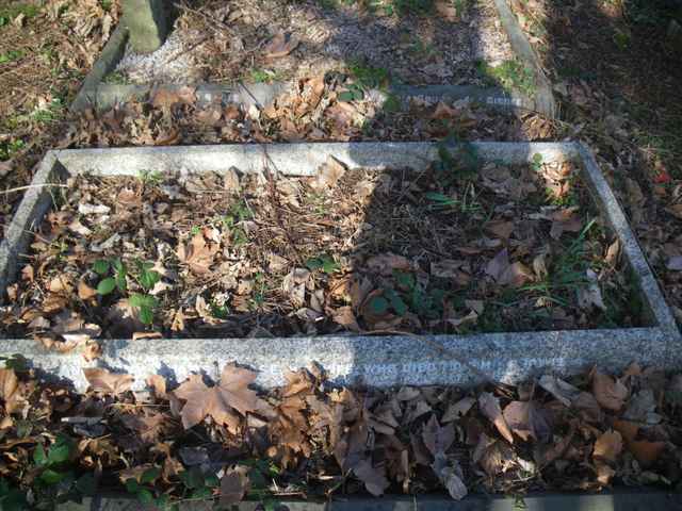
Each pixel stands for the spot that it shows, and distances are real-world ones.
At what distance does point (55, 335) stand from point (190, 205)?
94cm

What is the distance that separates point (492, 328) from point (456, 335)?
9.1 inches

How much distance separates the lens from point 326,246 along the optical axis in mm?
2578

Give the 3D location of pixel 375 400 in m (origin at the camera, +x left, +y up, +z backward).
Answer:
(-0.14, -0.59, -2.11)

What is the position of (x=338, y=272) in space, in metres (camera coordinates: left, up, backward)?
(0.01, -0.08, -2.46)

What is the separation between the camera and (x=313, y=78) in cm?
333

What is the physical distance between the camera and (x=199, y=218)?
272 cm

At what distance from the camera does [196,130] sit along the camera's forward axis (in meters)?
3.16

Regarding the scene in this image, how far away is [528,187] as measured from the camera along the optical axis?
279 centimetres

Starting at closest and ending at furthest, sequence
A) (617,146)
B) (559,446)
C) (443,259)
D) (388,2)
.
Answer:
(559,446) < (443,259) < (617,146) < (388,2)

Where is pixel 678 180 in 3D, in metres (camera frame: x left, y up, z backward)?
(-2.00, 0.44, -3.09)

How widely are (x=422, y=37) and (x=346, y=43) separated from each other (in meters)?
0.54

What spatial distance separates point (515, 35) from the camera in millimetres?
3668

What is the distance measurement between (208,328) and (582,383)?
1.59m

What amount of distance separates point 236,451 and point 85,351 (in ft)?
2.37

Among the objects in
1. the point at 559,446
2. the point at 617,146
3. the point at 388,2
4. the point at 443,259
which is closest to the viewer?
the point at 559,446

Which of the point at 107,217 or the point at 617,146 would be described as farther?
the point at 617,146

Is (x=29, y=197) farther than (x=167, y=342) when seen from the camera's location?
Yes

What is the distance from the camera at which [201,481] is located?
1.84m

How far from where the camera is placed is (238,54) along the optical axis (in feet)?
11.6

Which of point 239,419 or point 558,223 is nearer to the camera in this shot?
point 239,419

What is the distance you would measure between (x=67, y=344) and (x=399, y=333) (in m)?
1.35

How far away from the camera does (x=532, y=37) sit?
3.94 m
